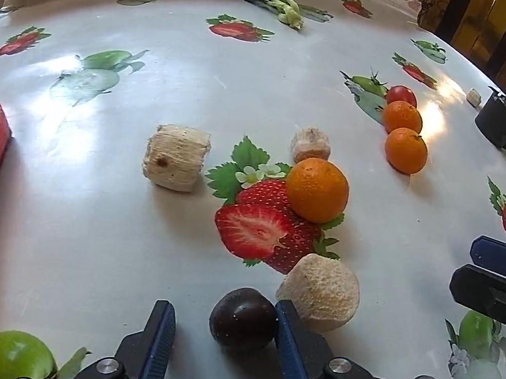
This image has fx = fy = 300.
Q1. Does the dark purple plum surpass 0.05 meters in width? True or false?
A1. False

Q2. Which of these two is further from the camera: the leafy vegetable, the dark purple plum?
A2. The leafy vegetable.

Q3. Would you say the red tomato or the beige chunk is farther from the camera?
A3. The more distant is the red tomato.

